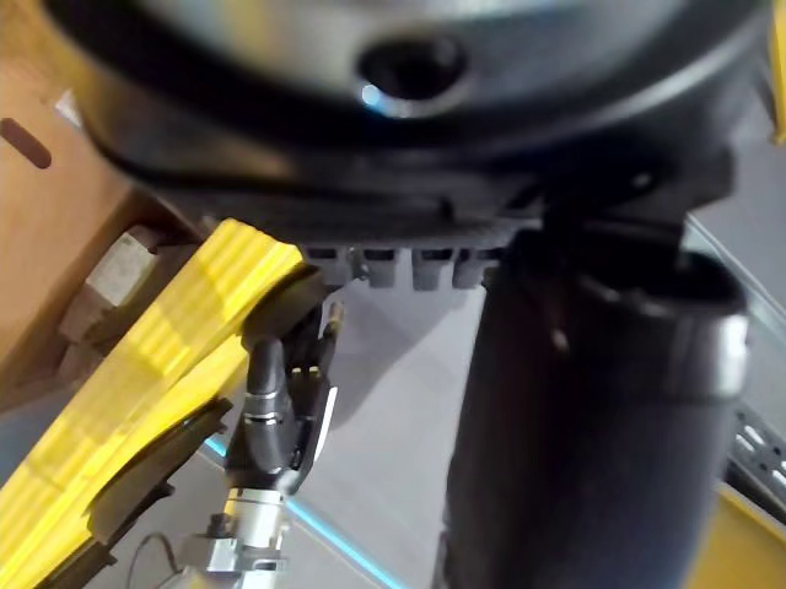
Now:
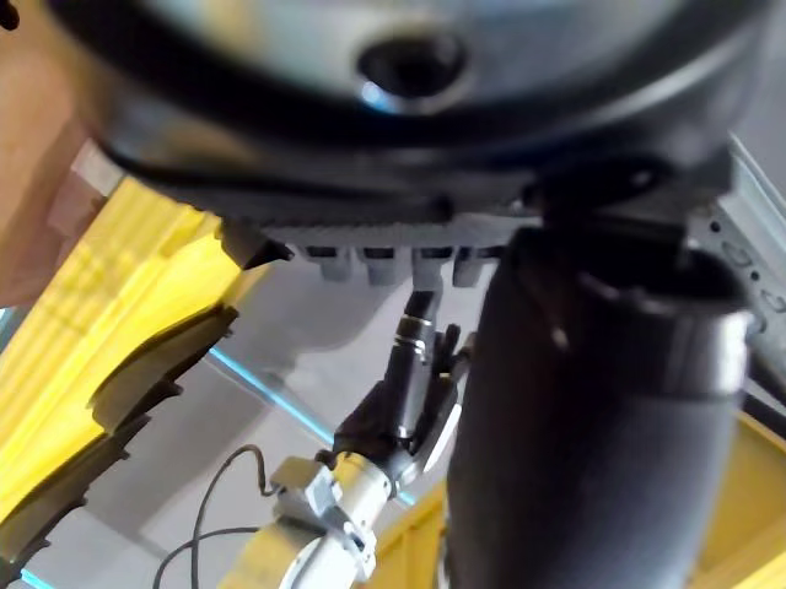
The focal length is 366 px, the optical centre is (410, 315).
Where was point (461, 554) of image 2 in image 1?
on the gripper
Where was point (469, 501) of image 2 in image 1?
on the gripper
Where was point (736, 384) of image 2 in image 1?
on the gripper
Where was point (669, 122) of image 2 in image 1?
on the gripper
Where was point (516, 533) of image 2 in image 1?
on the gripper
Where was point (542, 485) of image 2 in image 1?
on the gripper
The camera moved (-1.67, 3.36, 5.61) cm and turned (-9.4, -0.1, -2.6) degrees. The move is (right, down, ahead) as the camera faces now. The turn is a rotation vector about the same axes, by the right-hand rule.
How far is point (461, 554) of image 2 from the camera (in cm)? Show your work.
In image 1: it moves with the camera, so can't triangulate
Depth ≈ 6.8 cm
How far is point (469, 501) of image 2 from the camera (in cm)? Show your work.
In image 1: it moves with the camera, so can't triangulate
Depth ≈ 6.4 cm
